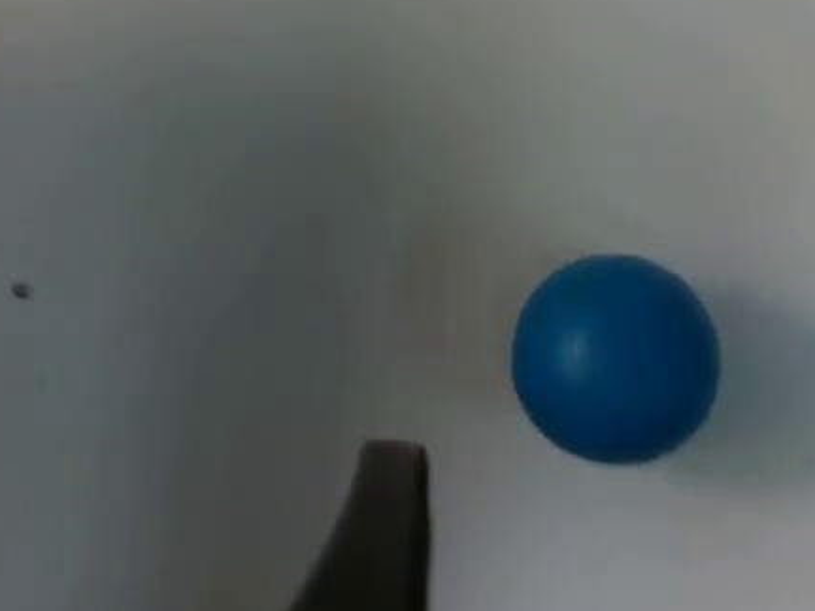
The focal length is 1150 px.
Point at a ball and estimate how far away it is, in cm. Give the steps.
Location: (615, 344)
Opposite edges: (615, 255), (615, 462)
Apparent size = 462 - 255 = 207 px
Physical size ≈ 4.2 cm
Distance from the camera = focal length · physical size / apparent size = 1150 · 4.2 / 207 = 23.3 cm
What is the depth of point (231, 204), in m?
0.275
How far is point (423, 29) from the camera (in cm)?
27.8
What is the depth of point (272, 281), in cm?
27.2
